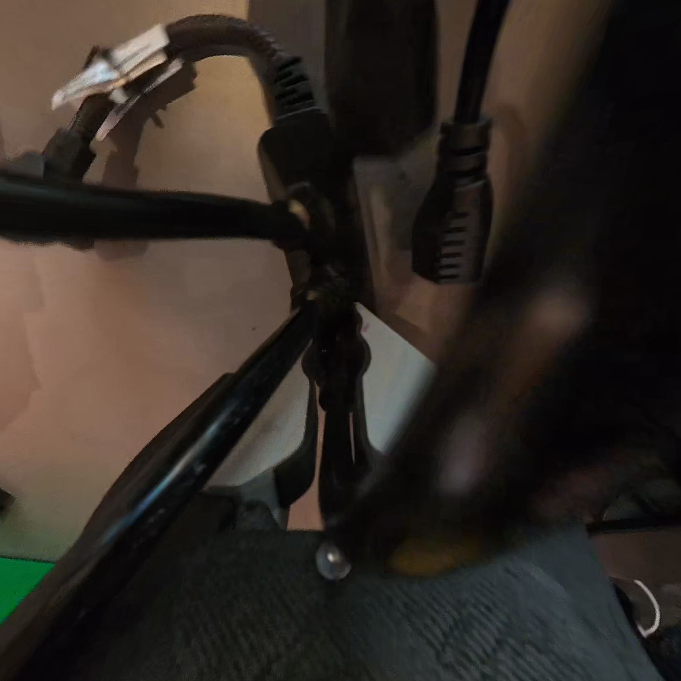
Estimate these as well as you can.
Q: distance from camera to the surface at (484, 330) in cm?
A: around 17.8cm
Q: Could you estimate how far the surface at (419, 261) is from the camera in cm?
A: around 14.7cm
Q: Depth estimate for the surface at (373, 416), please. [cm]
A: around 7.9cm
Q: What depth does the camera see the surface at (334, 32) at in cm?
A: around 9.9cm
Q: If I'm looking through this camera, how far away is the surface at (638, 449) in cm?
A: around 27.2cm
